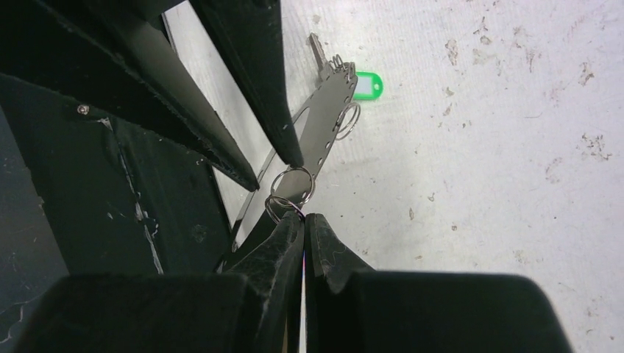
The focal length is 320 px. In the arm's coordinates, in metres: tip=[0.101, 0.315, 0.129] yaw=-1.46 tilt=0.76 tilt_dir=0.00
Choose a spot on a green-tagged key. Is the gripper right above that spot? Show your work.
Green-tagged key: at (369, 88)
Where the gripper would land: (290, 180)
Offset right in the picture ≈ 0.067 m
Offset up in the picture ≈ 0.078 m
Picture right, in the arm's axes = (cos(yaw), sin(yaw)) = (cos(-1.46), sin(-1.46)) = (0.111, -0.994)
Picture up, in the arm's axes = (-sin(yaw), cos(yaw)) = (0.994, 0.111)
Move = offset right × picture right + offset up × picture up = 0.067 × (0.111, -0.994) + 0.078 × (0.994, 0.111) = (0.085, -0.058) m
Target = tip + move = (0.101, 0.315) + (0.085, -0.058) = (0.186, 0.257) m
Length of the move = √(0.085² + (-0.058)²) = 0.103 m
Lined up (within 0.02 m)? 0.103 ≥ 0.02, so no
